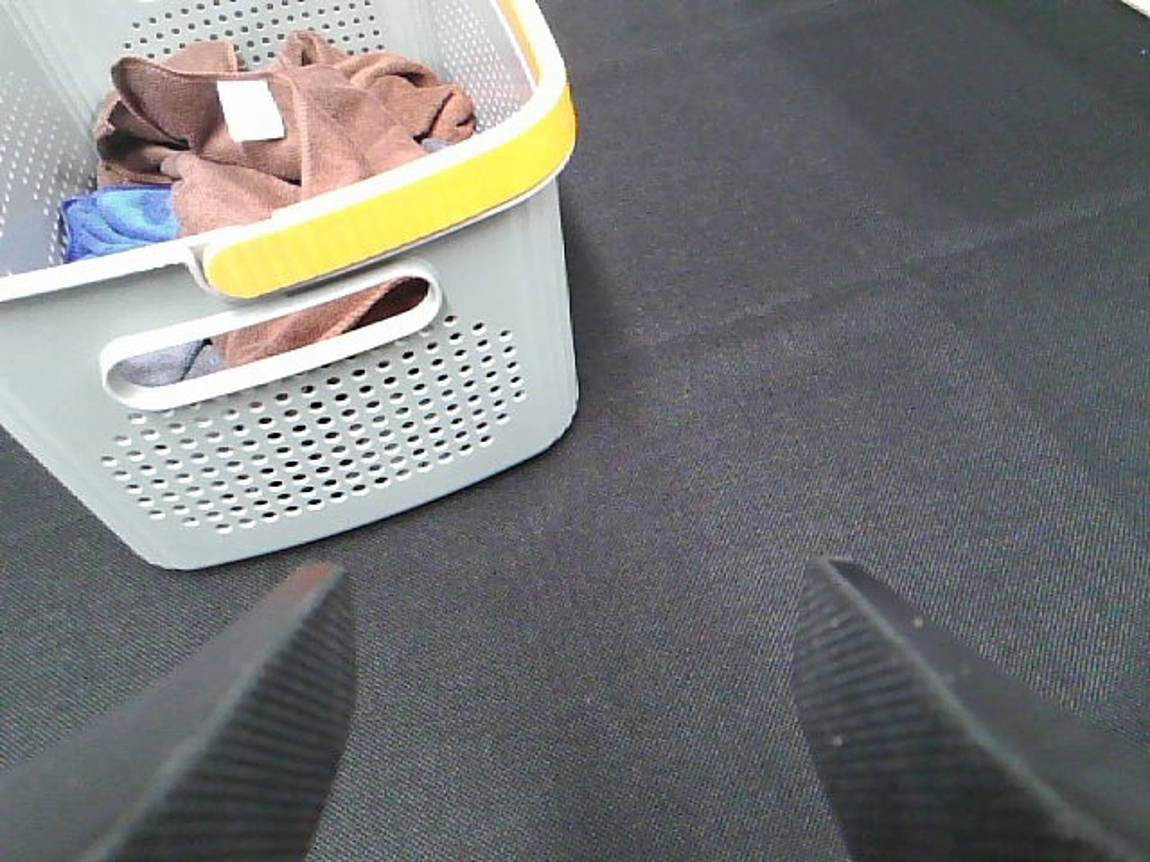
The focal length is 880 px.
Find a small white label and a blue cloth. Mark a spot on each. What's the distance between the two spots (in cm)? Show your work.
Small white label: pixel (254, 112), depth ≈ 46.8 cm
Blue cloth: pixel (117, 219), depth ≈ 48.1 cm
Difference across the image ≈ 9.5 cm
Depth difference = 48.1 − 46.8 = 1.3 cm
Straight-line distance = √(difference across the image² + depth difference²) = √(9.5² + 1.3²) = 9.6 cm
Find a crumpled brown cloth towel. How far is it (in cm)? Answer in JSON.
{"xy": [308, 117], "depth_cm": 46.4}
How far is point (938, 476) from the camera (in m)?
0.418
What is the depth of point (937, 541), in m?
0.396
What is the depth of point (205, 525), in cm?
39.3
